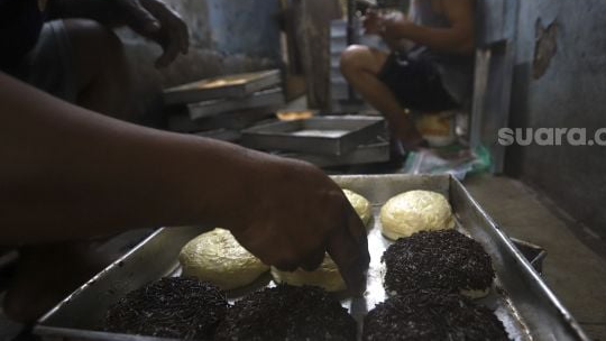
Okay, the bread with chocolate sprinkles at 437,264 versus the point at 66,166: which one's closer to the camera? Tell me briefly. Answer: The point at 66,166 sits closer.
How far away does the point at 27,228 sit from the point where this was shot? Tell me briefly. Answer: Around 9.8 inches.
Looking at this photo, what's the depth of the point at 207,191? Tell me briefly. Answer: I'd say 11.1 inches.
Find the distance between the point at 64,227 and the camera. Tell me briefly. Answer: It's roughly 10.0 inches from the lens.
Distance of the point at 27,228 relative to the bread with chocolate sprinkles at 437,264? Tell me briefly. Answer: Roughly 12.1 inches.
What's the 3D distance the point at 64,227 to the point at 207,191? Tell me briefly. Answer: roughly 3.2 inches
